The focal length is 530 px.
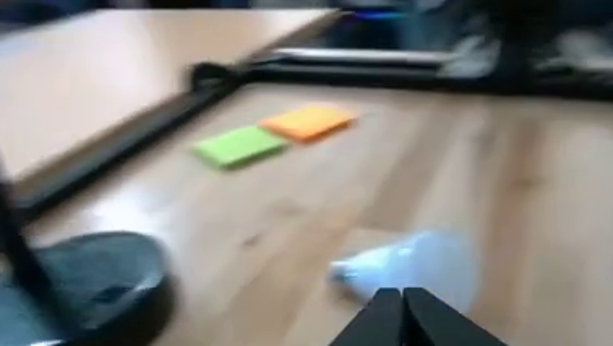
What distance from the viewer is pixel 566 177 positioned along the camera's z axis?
45.9 cm

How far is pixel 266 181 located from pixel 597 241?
30.2cm

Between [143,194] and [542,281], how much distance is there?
0.379 meters

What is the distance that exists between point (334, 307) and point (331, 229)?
9.9 centimetres

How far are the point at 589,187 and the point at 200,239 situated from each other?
33.9 centimetres

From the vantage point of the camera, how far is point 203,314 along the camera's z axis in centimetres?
35.6

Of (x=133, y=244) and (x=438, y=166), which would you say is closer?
(x=133, y=244)

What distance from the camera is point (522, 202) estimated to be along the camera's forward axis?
431 millimetres

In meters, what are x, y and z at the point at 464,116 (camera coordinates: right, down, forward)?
(0.190, -0.068, 0.620)

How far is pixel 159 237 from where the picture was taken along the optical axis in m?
0.453

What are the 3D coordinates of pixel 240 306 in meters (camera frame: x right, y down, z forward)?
(-0.044, 0.091, 0.358)

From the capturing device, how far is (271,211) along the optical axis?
47.0 cm

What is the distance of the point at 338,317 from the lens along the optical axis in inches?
13.17

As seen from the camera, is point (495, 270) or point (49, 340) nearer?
point (49, 340)

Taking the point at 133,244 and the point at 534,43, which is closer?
the point at 133,244

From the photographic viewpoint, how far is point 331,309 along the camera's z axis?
342mm

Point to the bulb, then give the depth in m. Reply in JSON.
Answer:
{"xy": [404, 267], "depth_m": 0.346}

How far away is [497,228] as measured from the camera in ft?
1.314
